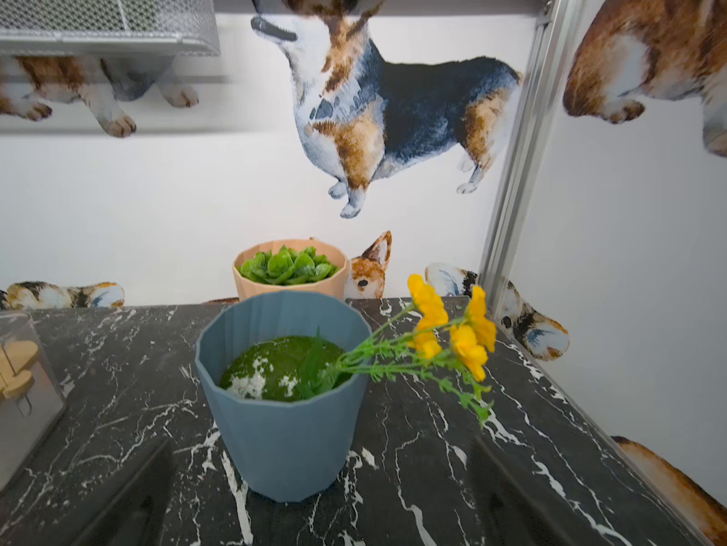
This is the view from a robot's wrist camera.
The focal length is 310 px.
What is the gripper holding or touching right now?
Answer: The gripper doesn't appear to be holding or touching anything.
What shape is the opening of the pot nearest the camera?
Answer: Roughly round, with faceted edges
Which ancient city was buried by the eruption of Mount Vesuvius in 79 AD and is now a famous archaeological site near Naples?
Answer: It was the Roman city of Pompeii.
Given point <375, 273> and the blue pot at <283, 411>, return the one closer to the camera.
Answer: the blue pot at <283, 411>
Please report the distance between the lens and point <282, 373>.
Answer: 0.263 m
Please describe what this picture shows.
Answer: Two potted artificial-looking plants, one with yellow flowers, sit on a black marble-patterned surface in front of white walls decorated with pictures of corgi-like dogs.
